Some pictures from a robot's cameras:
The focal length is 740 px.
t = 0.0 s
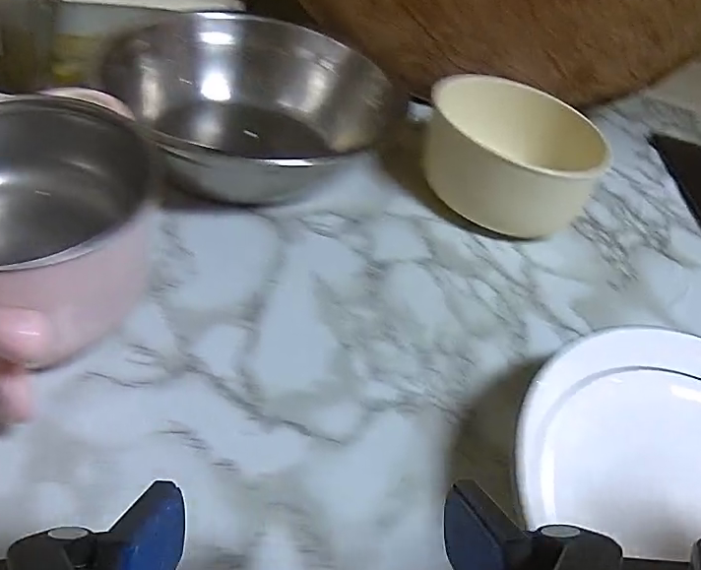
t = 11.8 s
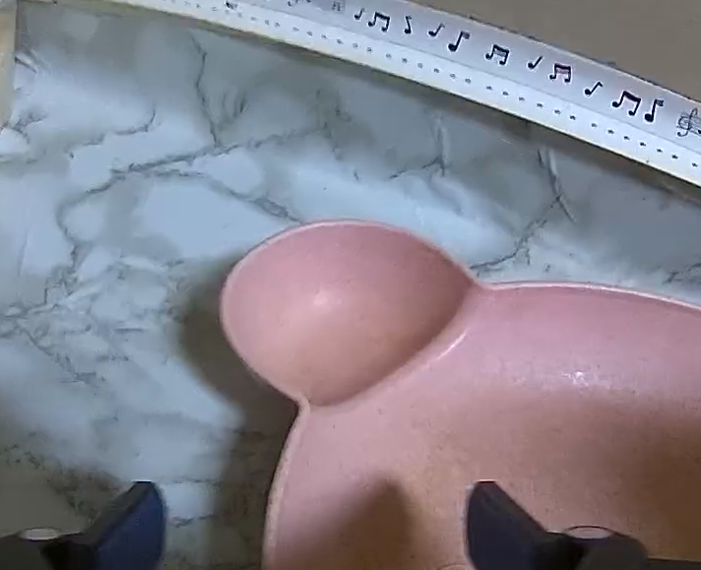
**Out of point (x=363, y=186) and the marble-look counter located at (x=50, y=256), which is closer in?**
marble-look counter located at (x=50, y=256)

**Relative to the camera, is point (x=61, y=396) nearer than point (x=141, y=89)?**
yep

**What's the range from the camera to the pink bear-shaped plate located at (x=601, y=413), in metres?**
0.207

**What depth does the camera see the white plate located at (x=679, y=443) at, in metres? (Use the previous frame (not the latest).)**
0.314

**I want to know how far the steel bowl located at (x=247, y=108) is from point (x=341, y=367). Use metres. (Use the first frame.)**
0.208

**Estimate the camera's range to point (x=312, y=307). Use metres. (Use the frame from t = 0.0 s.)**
0.353

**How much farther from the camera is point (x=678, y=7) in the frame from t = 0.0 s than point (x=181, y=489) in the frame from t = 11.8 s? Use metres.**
0.298

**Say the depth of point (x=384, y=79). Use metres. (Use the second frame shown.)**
0.263

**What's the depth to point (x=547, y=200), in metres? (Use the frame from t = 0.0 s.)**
0.403

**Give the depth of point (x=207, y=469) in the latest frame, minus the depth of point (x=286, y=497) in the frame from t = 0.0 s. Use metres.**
-0.074

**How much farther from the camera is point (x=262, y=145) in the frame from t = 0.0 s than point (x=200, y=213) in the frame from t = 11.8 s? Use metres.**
0.179

